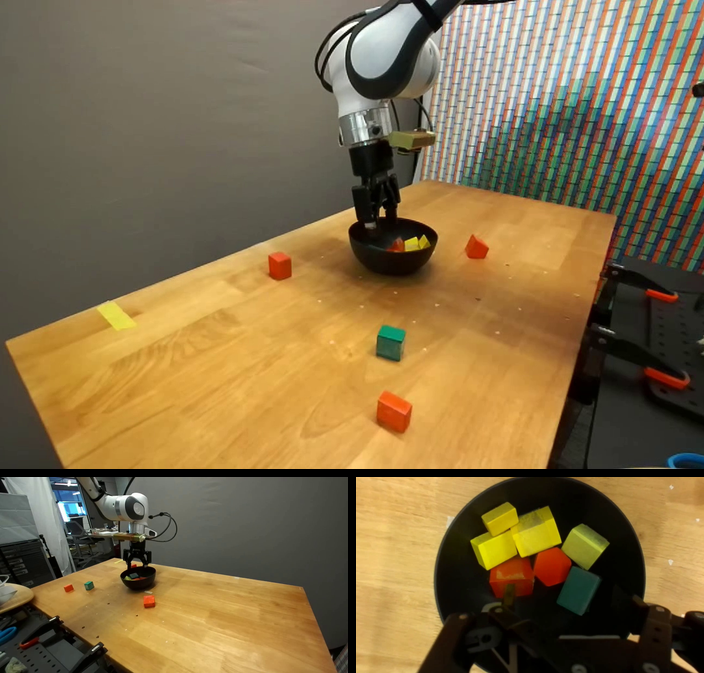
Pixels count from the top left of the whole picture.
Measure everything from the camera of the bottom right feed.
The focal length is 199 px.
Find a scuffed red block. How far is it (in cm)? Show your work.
Position in the image: (513, 571)
Edge pixels: (489, 578), (533, 574)
Size in pixels = √((533 − 489)² + (578 − 574)²) = 44 px
Physical size ≈ 4.2 cm
Distance = focal length × physical size ÷ size in pixels = 199 × 4.2 ÷ 44 = 19.0 cm
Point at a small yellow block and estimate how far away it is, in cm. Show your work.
Position in the image: (500, 520)
Edge pixels: (486, 527), (516, 510)
Size in pixels = √((516 − 486)² + (527 − 510)²) = 34 px
Physical size ≈ 2.9 cm
Distance = focal length × physical size ÷ size in pixels = 199 × 2.9 ÷ 34 = 17.0 cm
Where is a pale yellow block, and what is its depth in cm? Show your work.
Position in the image: (585, 547)
Edge pixels: (569, 533), (599, 557)
Size in pixels = √((599 − 569)² + (557 − 533)²) = 38 px
Physical size ≈ 3.5 cm
Distance = focal length × physical size ÷ size in pixels = 199 × 3.5 ÷ 38 = 18.3 cm
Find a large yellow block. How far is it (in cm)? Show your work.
Position in the image: (535, 531)
Edge pixels: (513, 539), (556, 523)
Size in pixels = √((556 − 513)² + (539 − 523)²) = 46 px
Physical size ≈ 4.1 cm
Distance = focal length × physical size ÷ size in pixels = 199 × 4.1 ÷ 46 = 17.7 cm
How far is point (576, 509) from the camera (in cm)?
18.7
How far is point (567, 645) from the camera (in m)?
0.087
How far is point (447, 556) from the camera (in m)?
0.162
